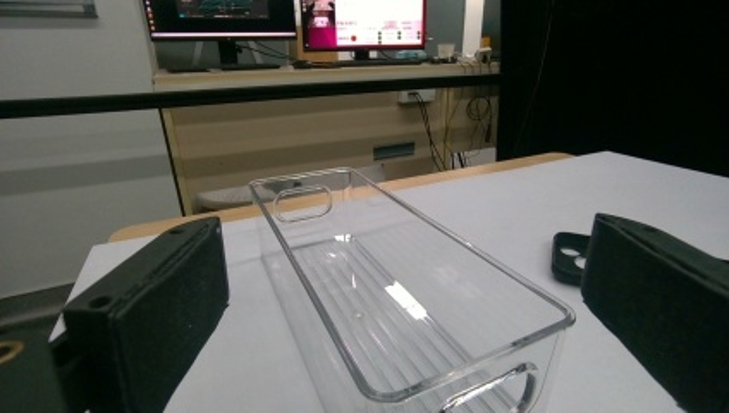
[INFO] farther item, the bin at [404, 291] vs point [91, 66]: point [91, 66]
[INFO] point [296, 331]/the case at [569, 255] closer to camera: point [296, 331]
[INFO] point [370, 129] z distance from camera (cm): 163.8
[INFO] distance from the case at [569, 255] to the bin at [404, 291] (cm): 16.3
